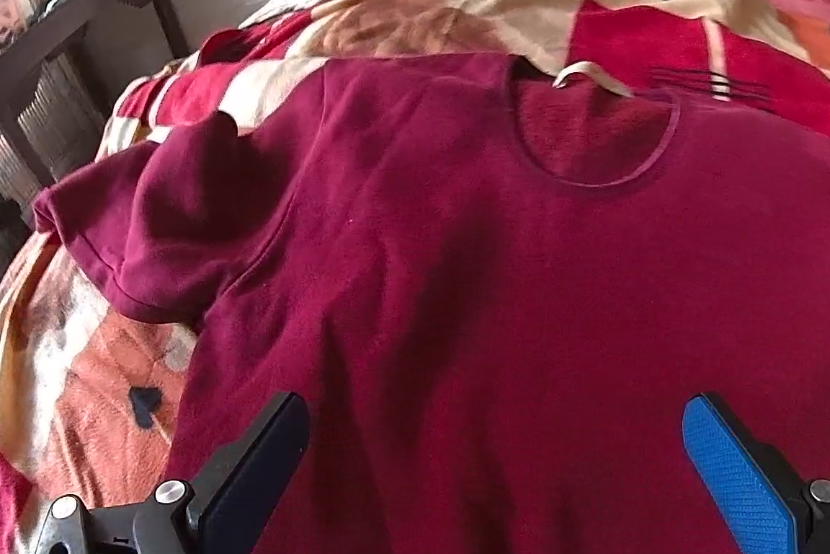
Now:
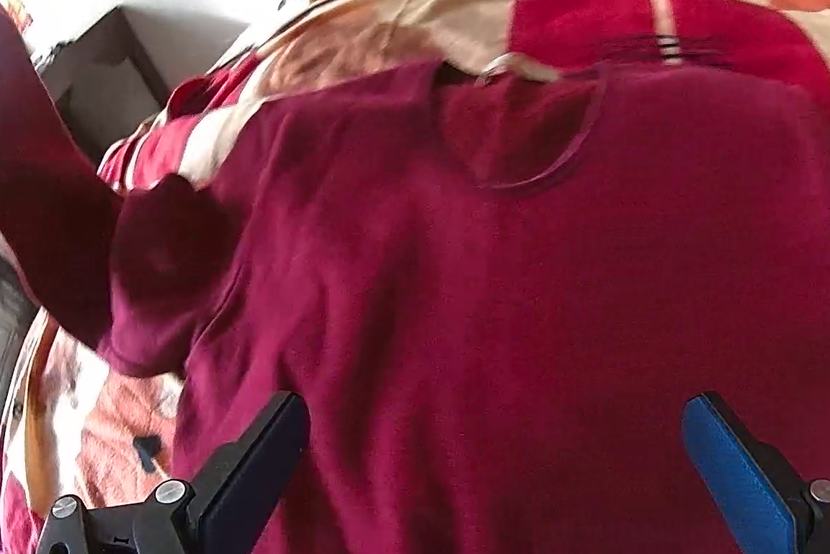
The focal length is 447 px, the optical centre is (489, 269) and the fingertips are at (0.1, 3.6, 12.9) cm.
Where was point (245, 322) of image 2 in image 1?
[283, 279]
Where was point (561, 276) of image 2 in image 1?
[628, 279]
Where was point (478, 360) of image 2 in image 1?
[540, 347]
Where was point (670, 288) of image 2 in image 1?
[724, 304]
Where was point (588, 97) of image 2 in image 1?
[667, 118]
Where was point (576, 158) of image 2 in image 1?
[650, 172]
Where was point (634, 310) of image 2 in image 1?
[691, 320]
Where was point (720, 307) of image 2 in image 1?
[765, 327]
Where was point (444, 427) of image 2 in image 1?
[501, 407]
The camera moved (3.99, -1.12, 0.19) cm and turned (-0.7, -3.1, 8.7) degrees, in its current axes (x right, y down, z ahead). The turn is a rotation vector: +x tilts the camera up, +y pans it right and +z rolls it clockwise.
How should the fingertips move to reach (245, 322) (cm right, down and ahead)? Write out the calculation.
Match in image 1: (283, 279)
Lens distortion: too large to triangulate
Depth ≈ 21.7 cm
Right of the camera ≈ -13.3 cm
Down from the camera ≈ 2.9 cm
From the fingertips = (right, down, depth) − fingertips = (-13.3, 2.9, 21.7) − (0.1, 3.6, 12.9) = (-13.4, -0.7, 8.8) cm
Is that point where the fingertips would close? no
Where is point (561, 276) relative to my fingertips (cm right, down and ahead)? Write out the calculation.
Match in image 1: (628, 279)
Lens distortion: small
Corrected for the turn = (628, 279) rotated by (0.7, 3.1, -8.7) degrees = (654, 250)
Disparity in x = 654 − 561 = 93 px
Pixels from centre = 654 − 489 = 165 px
Depth = (focal length × move right − pixels from centre × move ahead) ÷ disparity = (447 × 3.99 − 165 × 0.19) ÷ 93 = (1783.53 − 31.35) ÷ 93 = 1752.18 ÷ 93 = 18.8 cm
Right of the camera = (x − centre x) × depth ÷ focal length = (561 − 489) × 18.8 ÷ 447 = 3.0 cm
Down from the camera = (y − centre y) × depth ÷ focal length = (276 − 269) × 18.8 ÷ 447 = 0.3 cm
From the fingertips = (right, down, depth) − fingertips = (3.0, 0.3, 18.8) − (0.1, 3.6, 12.9) = (2.9, -3.3, 5.9) cm
Is that point where the fingertips would close? no
